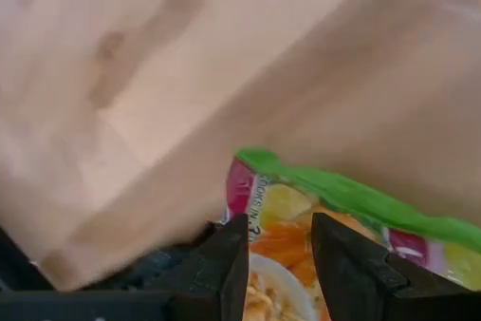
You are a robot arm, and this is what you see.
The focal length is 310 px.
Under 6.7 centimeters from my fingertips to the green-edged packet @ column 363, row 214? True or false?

True

